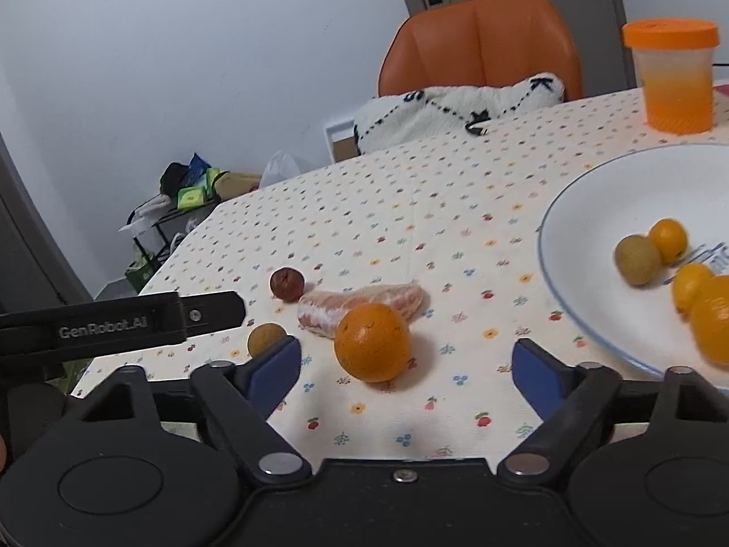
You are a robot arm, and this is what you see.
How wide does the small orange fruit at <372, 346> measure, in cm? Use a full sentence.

The real width of the small orange fruit at <372, 346> is roughly 3.8 cm.

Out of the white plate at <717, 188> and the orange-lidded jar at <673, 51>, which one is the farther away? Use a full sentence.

Comparing the white plate at <717, 188> with the orange-lidded jar at <673, 51>, the object at greater depth is the orange-lidded jar.

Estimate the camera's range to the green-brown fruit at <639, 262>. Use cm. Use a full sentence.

Looking through the camera, the green-brown fruit at <639, 262> is about 19.0 cm away.

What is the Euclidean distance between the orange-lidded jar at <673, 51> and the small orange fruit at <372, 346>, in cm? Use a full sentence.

Measured point to point, the orange-lidded jar at <673, 51> and the small orange fruit at <372, 346> are 35.1 cm apart.

